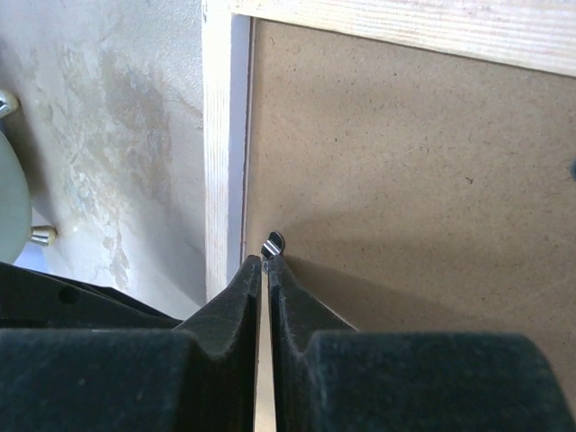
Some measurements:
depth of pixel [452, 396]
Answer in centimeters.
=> 3.1 centimeters
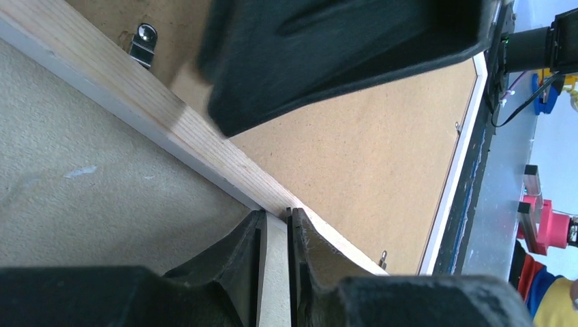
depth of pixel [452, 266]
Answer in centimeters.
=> 40.8 centimeters
